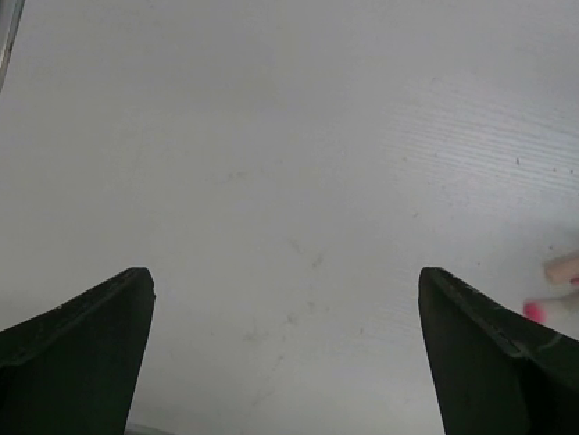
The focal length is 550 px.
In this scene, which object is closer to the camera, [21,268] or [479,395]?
[479,395]

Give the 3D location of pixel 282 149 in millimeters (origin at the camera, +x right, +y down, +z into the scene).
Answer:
(-5, -54, 431)

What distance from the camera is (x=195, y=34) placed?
1.431 ft

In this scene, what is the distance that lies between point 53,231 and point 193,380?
0.531 ft

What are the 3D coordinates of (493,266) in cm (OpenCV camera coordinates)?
(16.0, 3.8, 42.2)

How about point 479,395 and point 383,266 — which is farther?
point 383,266

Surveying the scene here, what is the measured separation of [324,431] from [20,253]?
0.278 meters

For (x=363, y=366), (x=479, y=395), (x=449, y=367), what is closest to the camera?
(x=479, y=395)

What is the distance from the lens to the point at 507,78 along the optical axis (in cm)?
42.6

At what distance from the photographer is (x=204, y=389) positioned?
426mm

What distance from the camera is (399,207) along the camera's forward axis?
1.399 feet

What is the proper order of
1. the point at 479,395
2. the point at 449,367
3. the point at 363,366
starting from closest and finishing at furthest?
the point at 479,395, the point at 449,367, the point at 363,366

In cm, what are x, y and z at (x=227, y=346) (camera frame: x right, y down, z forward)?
(-4.9, 10.1, 42.7)

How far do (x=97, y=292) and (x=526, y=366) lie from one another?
8.9 centimetres

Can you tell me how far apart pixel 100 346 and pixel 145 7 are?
38.7 centimetres

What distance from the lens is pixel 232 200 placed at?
1.414 feet

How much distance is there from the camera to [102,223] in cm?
43.4

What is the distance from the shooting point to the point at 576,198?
16.59 inches

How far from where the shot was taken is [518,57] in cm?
42.7

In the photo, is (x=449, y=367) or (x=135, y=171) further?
(x=135, y=171)

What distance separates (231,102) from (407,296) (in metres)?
0.207

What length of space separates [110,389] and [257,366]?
0.318m

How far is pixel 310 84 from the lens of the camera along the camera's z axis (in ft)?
1.417
